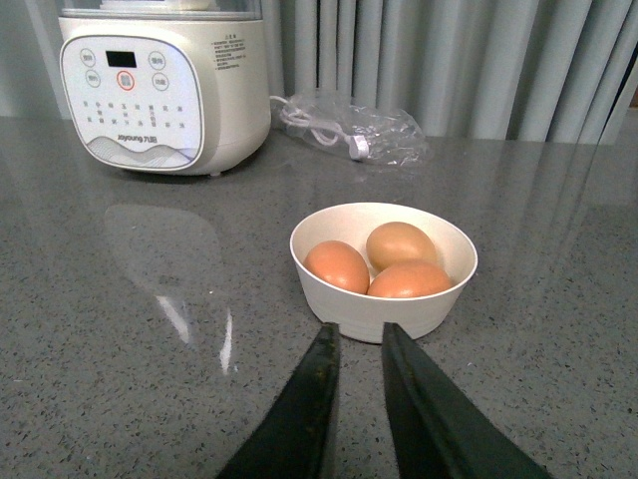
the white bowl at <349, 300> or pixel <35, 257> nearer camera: The white bowl at <349, 300>
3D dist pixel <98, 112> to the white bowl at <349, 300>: 35.4 cm
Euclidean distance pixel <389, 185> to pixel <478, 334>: 25.0 cm
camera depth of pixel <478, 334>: 25.2 cm
